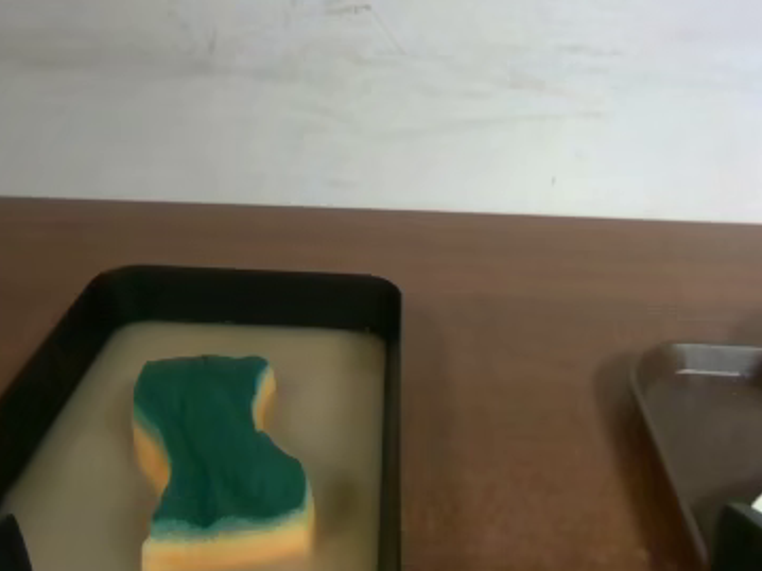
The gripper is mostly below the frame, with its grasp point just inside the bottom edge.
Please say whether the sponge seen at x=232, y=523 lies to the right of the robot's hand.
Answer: No.
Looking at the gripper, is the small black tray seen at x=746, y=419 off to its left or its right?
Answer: Right.
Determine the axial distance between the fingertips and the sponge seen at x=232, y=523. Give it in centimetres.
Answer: 13.9 centimetres.
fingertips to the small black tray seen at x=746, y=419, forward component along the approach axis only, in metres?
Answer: 0.244 metres.
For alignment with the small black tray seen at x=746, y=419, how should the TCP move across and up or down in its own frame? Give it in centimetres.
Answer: Right 20.8 centimetres; down 15.4 centimetres.
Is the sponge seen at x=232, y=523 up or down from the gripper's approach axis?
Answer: Down.
